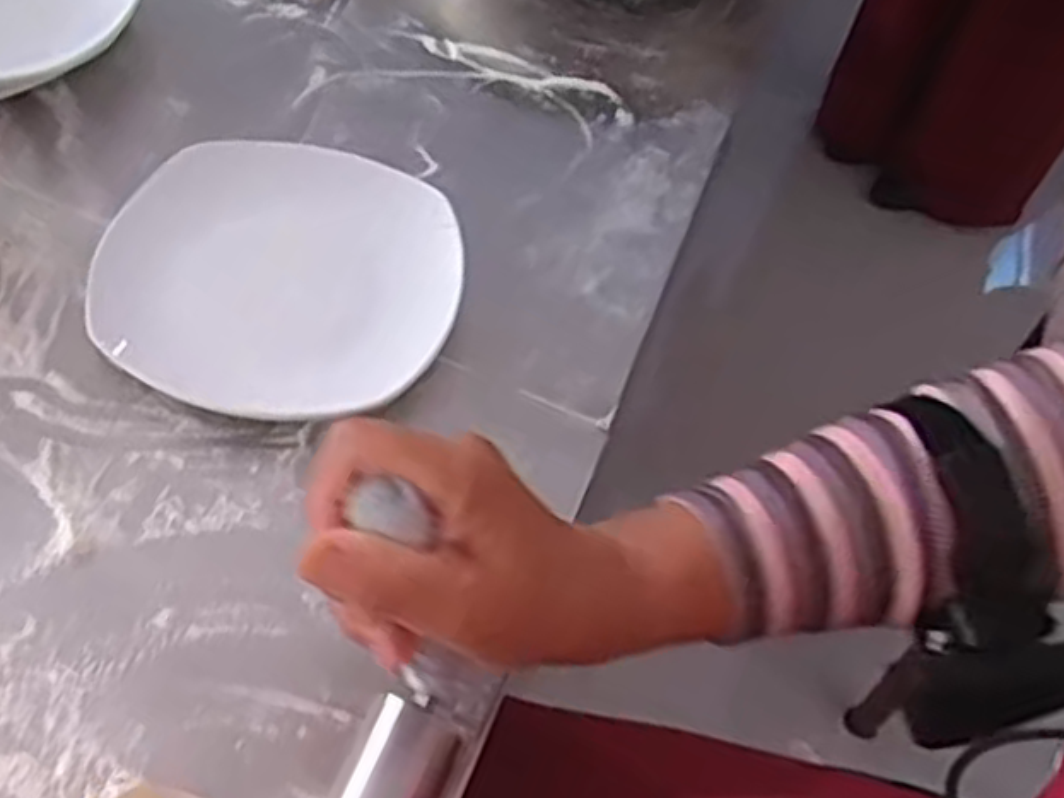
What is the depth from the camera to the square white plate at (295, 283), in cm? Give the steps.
Edges: (85, 283), (463, 283)
Real size across the view ≈ 19.3 cm
Size in the image = 463 - 85 = 378 px
Focal length ≈ 1060 px
Depth = focal length × real size / size in the image = 1060 × 19.3 / 378 = 54.1 cm
